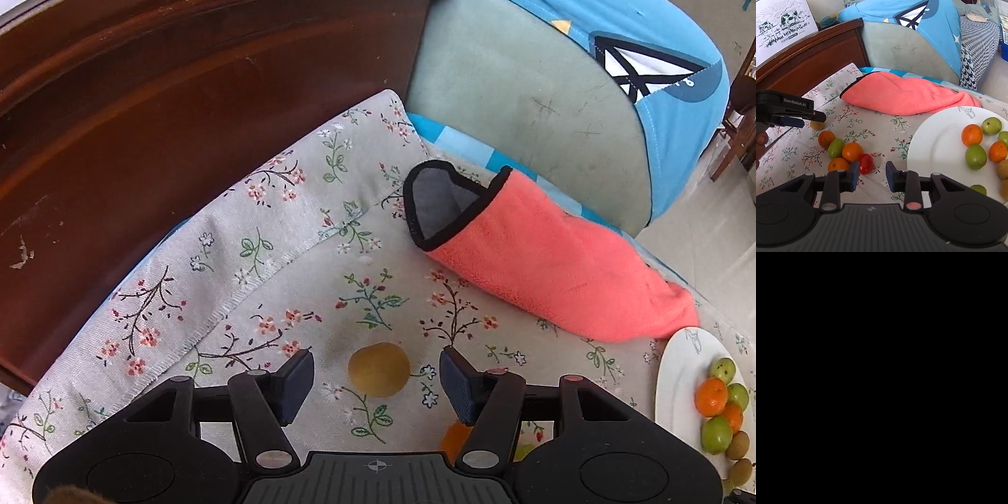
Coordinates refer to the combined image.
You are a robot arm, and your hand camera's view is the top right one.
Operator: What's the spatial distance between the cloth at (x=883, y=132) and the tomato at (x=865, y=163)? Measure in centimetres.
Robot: 7.3 centimetres
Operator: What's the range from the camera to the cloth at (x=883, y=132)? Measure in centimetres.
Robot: 24.4 centimetres
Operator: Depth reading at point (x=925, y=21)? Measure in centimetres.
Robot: 25.2 centimetres
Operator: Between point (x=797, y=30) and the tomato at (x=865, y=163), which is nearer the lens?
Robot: the tomato at (x=865, y=163)
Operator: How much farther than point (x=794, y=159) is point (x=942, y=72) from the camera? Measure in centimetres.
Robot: 8.6 centimetres
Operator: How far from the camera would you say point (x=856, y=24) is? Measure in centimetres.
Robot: 36.9 centimetres
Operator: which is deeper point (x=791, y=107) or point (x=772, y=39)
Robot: point (x=772, y=39)
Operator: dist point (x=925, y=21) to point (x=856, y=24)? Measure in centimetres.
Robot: 22.9 centimetres
